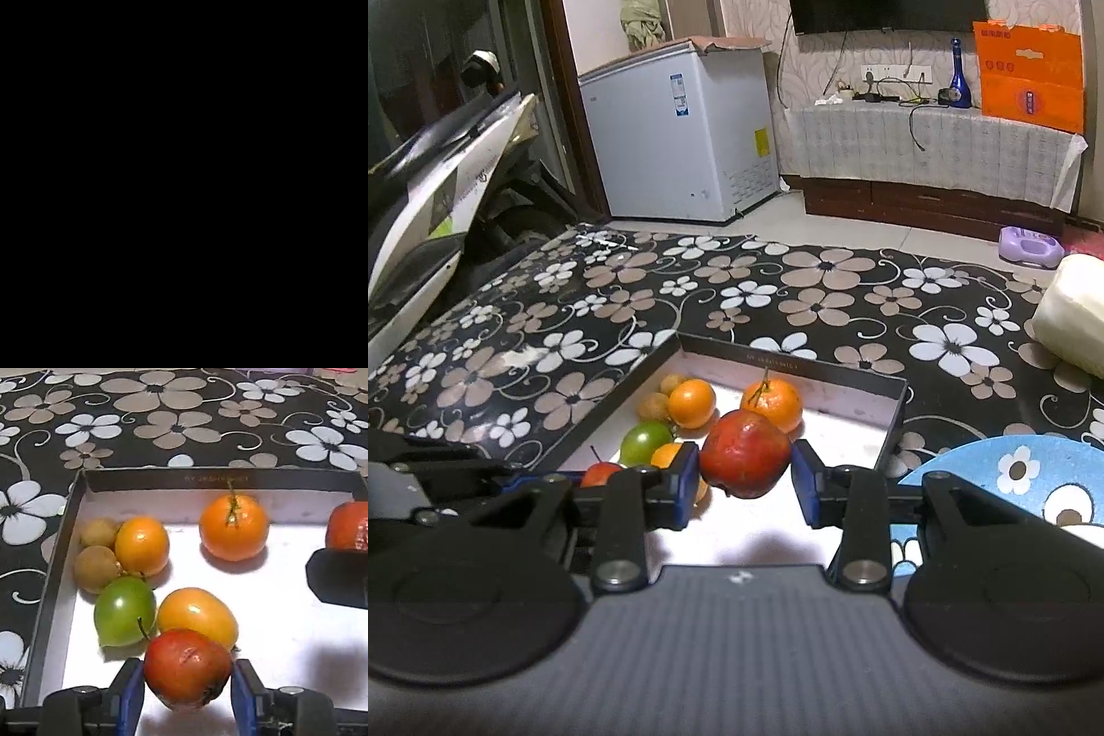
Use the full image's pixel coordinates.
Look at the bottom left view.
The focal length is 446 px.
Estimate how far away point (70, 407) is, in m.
0.398
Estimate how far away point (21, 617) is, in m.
0.233
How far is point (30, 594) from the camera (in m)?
0.244
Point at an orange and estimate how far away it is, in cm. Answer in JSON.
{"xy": [142, 545], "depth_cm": 23.2}
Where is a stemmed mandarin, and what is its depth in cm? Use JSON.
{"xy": [235, 526], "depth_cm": 23.9}
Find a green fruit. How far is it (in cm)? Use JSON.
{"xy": [125, 611], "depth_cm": 20.5}
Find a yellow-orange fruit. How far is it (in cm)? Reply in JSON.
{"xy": [197, 616], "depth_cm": 19.7}
